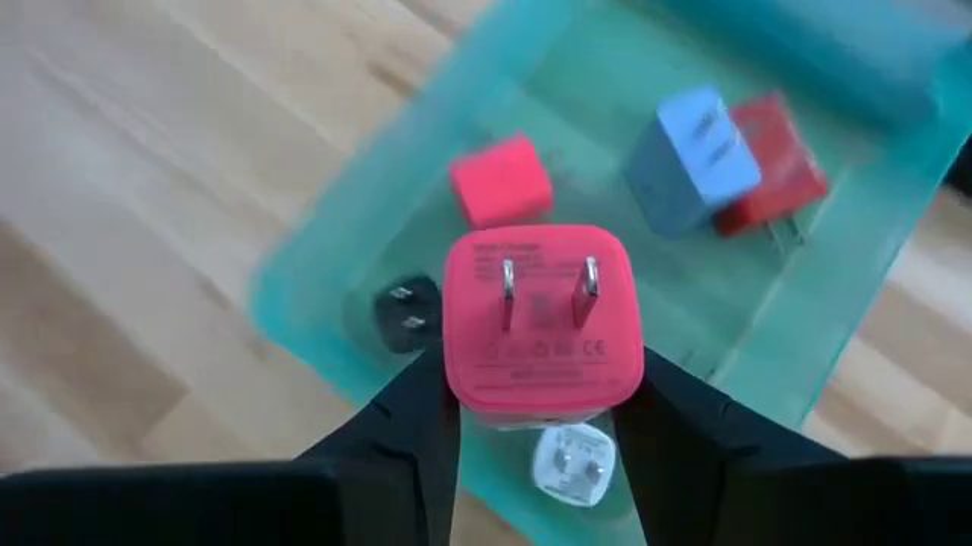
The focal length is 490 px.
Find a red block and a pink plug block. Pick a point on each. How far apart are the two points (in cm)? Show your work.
Red block: at (501, 182), depth ≈ 21.7 cm
Pink plug block: at (539, 322), depth ≈ 8.5 cm
Gap across the image ≈ 4.9 cm
Depth gap = 21.7 - 8.5 = 13.2 cm
Straight-line distance = √(gap across the image² + depth gap²) = √(4.9² + 13.2²) = 14.1 cm
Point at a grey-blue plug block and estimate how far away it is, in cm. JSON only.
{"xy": [691, 140], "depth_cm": 20.1}
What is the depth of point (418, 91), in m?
0.269
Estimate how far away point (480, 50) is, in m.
0.274
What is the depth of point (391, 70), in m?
0.271
